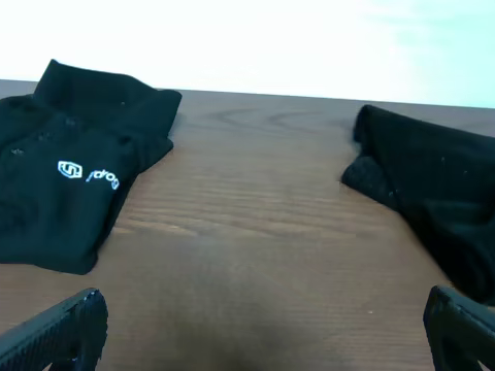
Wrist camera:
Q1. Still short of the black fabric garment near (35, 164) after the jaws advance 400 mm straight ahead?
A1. No.

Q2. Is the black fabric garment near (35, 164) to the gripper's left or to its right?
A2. left

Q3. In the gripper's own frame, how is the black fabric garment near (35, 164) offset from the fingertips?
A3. Left 219 mm, then down 51 mm, then forward 229 mm.

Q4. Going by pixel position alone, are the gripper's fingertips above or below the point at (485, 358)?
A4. Above.

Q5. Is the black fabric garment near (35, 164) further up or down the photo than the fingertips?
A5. Up.

